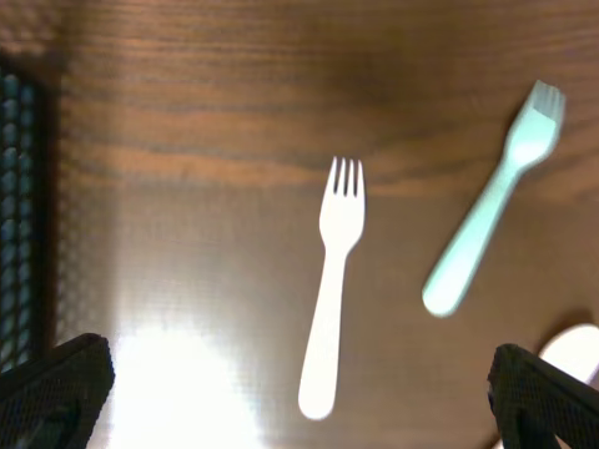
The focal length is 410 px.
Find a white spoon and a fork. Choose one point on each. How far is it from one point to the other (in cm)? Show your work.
White spoon: pixel (577, 348), depth: about 25.4 cm
Fork: pixel (343, 197), depth: about 25.3 cm
Gap across the image: about 17.6 cm
Depth gap = 25.4 - 25.3 = 0.1 cm
Total distance = sqrt(gap across the image^2 + depth gap^2) = sqrt(17.6^2 + 0.1^2) = 17.6 cm
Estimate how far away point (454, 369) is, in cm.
25.8
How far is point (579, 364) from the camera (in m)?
0.254
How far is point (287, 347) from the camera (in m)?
0.253
